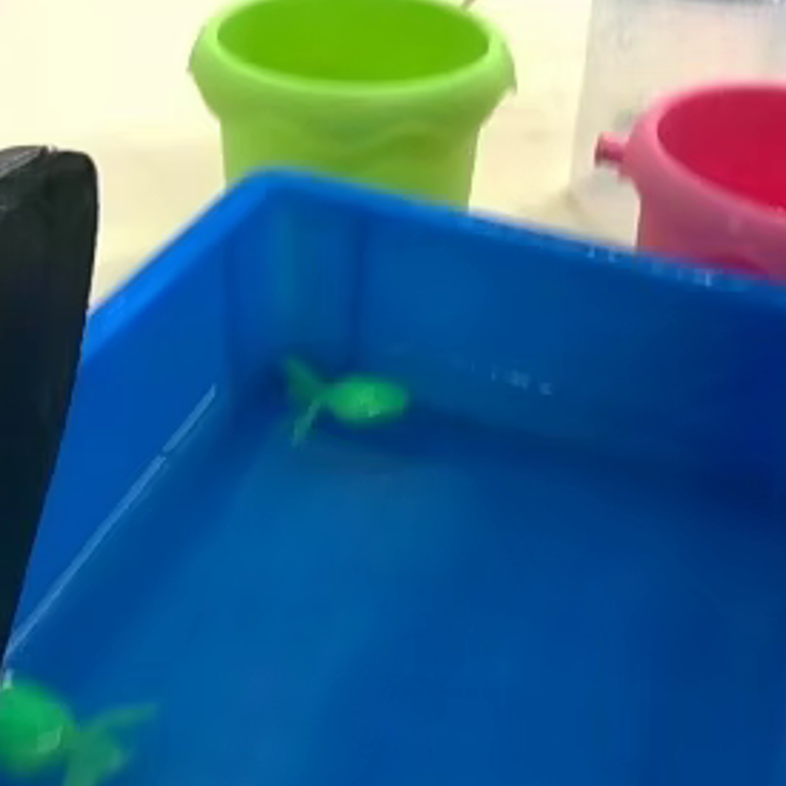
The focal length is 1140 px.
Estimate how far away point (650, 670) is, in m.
0.28
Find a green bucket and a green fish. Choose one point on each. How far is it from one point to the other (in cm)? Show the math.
Green bucket: pixel (310, 90), depth ≈ 37.9 cm
Green fish: pixel (361, 401), depth ≈ 35.7 cm
Offset across the image ≈ 10.2 cm
Depth offset = 37.9 - 35.7 = 2.2 cm
Straight-line distance = √(offset across the image² + depth offset²) = √(10.2² + 2.2²) = 10.4 cm
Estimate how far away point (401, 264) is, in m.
0.34
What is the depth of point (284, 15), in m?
0.46
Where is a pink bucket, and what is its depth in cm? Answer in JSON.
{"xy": [755, 144], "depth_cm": 41.2}
